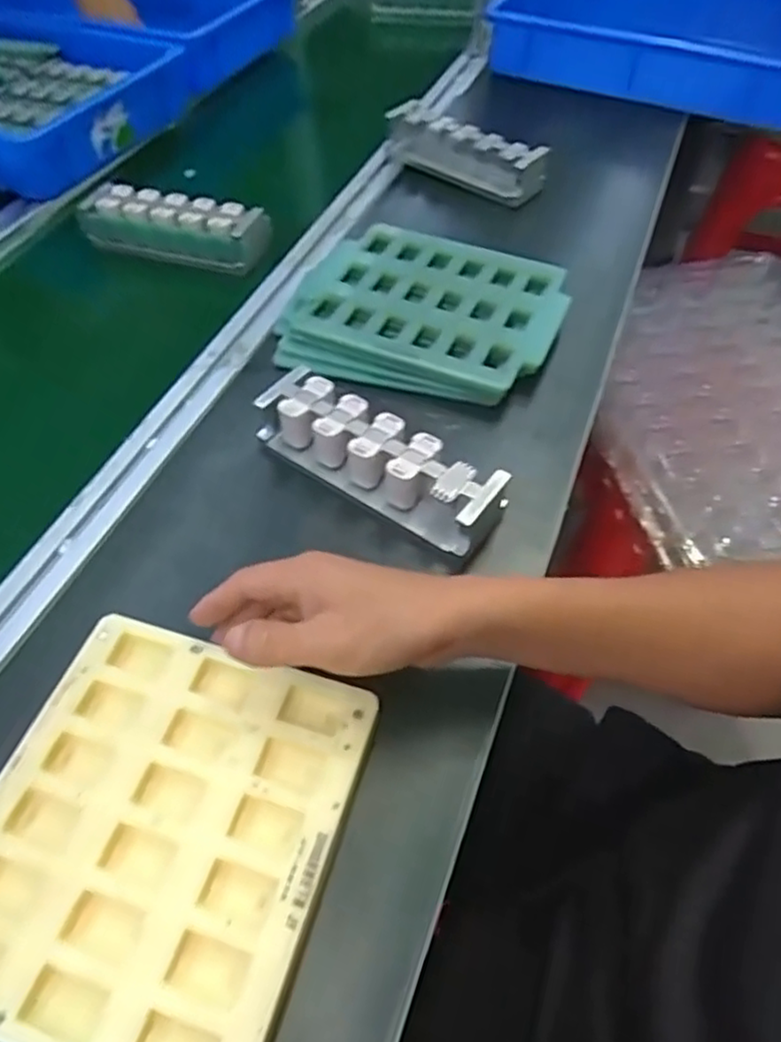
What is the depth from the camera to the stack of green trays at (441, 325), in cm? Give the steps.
Opposite edges: (297, 288), (556, 338)
True span across the line of sight ~ 24.1 cm
Apparent span = sqrt((556 - 297)**2 + (338 - 288)**2) = 264 px
Focal length ~ 680 px
Distance from the camera = focal length * true span / apparent span = 680 * 24.1 / 264 = 62.1 cm
